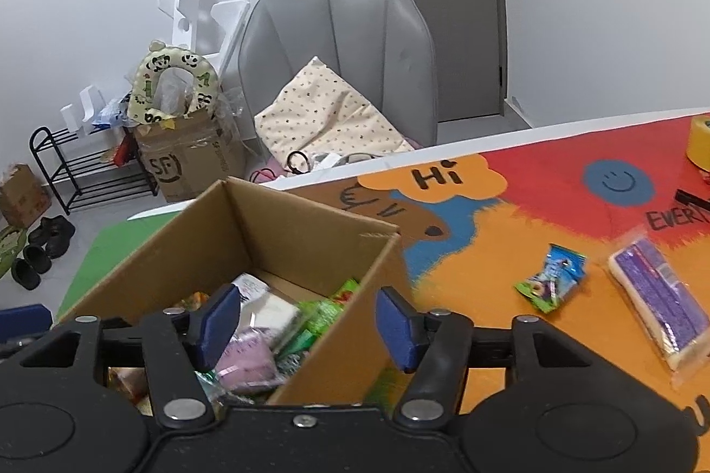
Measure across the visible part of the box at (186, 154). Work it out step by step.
Physical size ≈ 45.7 cm
Opposite edges: (146, 168), (239, 138)
Apparent size = √((239 - 146)² + (168 - 138)²) = 98 px
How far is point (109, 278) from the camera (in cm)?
25.0
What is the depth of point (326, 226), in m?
0.274
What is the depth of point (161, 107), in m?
1.639
